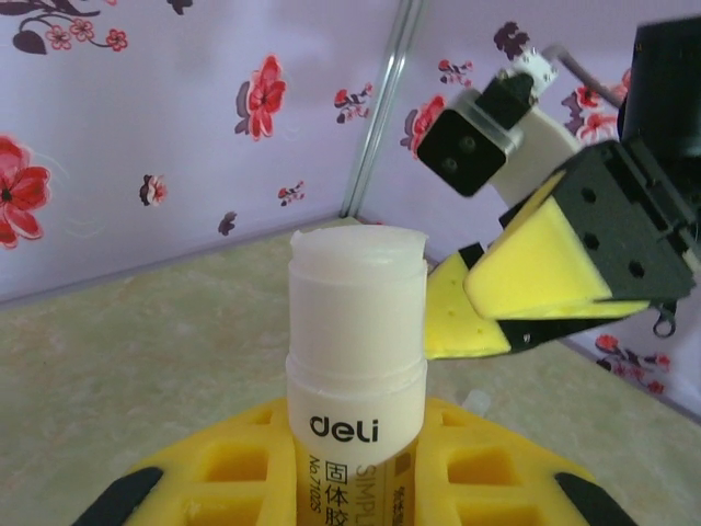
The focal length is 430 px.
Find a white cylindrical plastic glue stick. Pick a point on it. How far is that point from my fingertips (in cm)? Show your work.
Where the fingertips would meet: pixel (355, 397), depth ≈ 9.5 cm
White cylindrical plastic glue stick: pixel (356, 362), depth ≈ 6.6 cm
Ahead = object depth - fingertip depth = 6.6 - 9.5 = -2.9 cm
Right of the fingertips ≈ 0.0 cm
Down from the fingertips ≈ -1.5 cm
Straight-line distance = √(ahead² + right² + down²) = √((-2.9)² + 0.0² + (-1.5)²) = 3.3 cm
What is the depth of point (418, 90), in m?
0.791
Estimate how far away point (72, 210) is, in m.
0.486
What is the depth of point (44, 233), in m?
0.474
